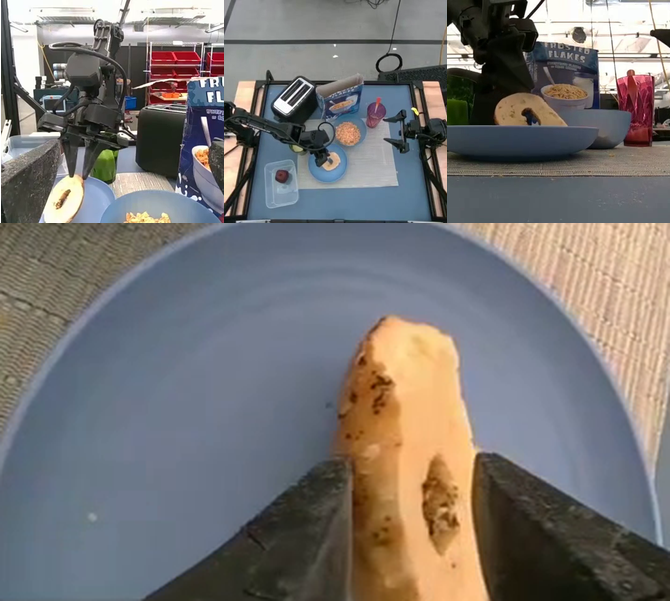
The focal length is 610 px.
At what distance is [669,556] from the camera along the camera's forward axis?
0.220 ft

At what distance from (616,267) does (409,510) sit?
0.631ft

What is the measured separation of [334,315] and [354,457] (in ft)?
0.256

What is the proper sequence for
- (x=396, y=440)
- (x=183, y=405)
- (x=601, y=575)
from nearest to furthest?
(x=601, y=575)
(x=396, y=440)
(x=183, y=405)

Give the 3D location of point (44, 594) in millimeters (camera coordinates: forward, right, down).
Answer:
(139, -65, 41)

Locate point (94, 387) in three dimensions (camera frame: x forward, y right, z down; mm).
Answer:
(147, -57, -6)

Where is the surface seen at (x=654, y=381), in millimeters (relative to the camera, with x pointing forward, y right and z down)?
(250, 135, -13)

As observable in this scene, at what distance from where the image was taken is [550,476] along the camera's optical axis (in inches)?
8.40

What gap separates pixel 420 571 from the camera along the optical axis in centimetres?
11.2

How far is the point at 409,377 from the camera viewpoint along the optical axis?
0.409 ft

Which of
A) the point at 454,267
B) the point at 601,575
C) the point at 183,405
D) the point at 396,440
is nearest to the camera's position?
the point at 601,575

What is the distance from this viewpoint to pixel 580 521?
7.7 cm

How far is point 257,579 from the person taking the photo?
6.6cm

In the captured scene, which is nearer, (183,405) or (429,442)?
(429,442)

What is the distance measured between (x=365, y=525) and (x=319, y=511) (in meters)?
0.033

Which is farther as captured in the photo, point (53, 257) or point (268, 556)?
point (53, 257)

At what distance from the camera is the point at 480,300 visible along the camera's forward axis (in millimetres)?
199

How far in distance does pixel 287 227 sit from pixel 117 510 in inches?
3.46

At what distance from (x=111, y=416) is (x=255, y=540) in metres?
0.092

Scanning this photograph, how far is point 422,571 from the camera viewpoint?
113 millimetres

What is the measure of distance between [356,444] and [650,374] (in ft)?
0.604

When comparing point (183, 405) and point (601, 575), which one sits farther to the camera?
point (183, 405)

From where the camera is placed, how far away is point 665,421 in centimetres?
25.0
